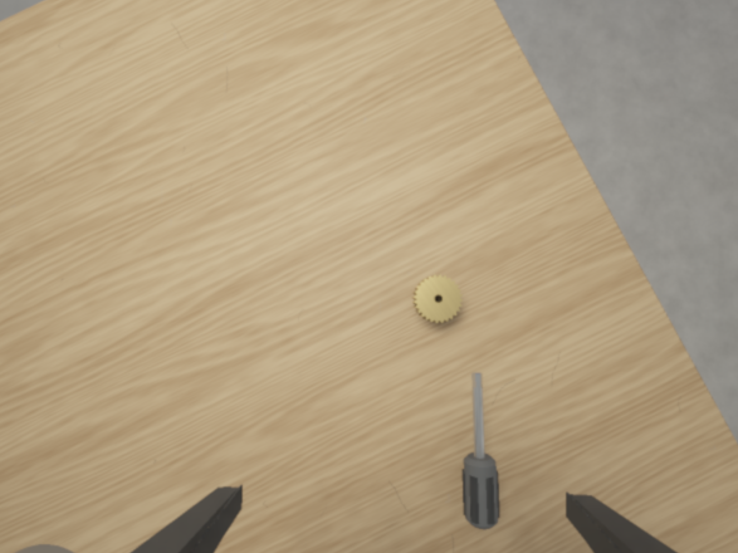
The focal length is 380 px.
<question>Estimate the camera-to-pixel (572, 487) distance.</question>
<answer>0.268m.</answer>
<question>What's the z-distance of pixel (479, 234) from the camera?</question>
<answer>0.286m.</answer>
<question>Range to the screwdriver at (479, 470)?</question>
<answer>0.250m.</answer>
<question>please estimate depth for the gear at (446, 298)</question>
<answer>0.260m.</answer>
